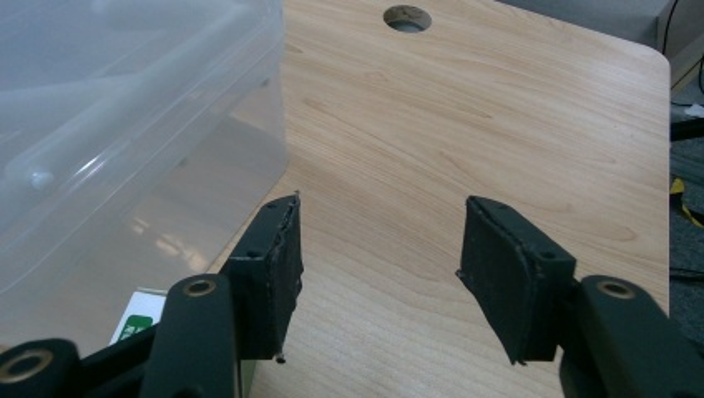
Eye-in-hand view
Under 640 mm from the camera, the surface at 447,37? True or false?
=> true
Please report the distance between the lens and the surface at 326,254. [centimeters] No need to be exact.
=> The surface at 326,254 sits about 22 cm away.
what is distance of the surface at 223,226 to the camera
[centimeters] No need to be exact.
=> Approximately 21 cm.
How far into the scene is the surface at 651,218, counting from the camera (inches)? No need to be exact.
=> The surface at 651,218 sits about 10 in away.
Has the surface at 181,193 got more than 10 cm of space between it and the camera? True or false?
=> true
